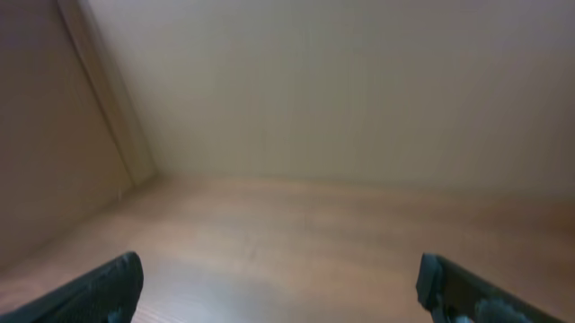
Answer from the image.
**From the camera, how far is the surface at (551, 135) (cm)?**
Looks like 60.4 cm.

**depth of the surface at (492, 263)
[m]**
It's 0.521 m away.

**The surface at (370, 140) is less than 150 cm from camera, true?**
Yes

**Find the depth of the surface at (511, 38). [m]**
It's roughly 0.558 m from the lens.

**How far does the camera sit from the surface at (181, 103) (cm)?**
Somewhere near 98.7 cm.

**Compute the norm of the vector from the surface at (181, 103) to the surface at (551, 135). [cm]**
Close to 99.4 cm.

